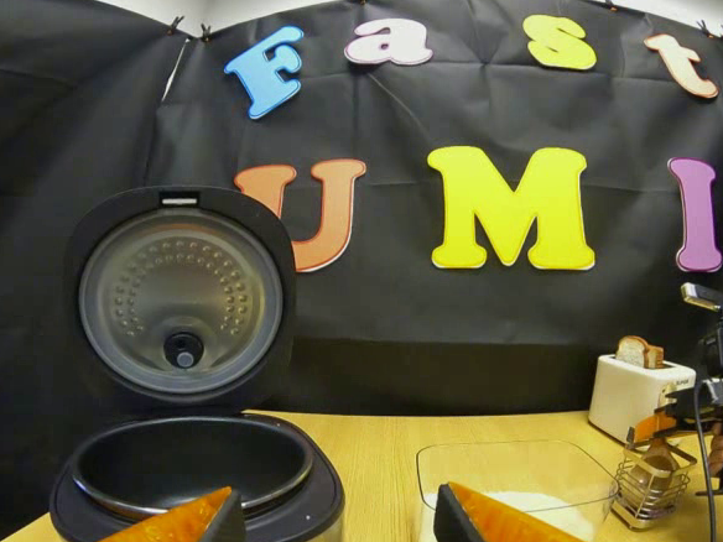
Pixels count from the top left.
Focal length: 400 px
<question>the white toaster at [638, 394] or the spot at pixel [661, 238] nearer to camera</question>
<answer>Should be the white toaster at [638, 394].</answer>
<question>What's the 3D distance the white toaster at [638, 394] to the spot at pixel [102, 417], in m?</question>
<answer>Roughly 1.118 meters.</answer>
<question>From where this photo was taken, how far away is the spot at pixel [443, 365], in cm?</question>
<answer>The camera is 73.6 centimeters from the spot at pixel [443, 365].</answer>
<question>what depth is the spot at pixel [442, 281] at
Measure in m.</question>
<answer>It's 0.752 meters away.</answer>
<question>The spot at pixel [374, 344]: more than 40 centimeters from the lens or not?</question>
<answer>yes</answer>
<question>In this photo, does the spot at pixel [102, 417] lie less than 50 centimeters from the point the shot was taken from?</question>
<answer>no</answer>
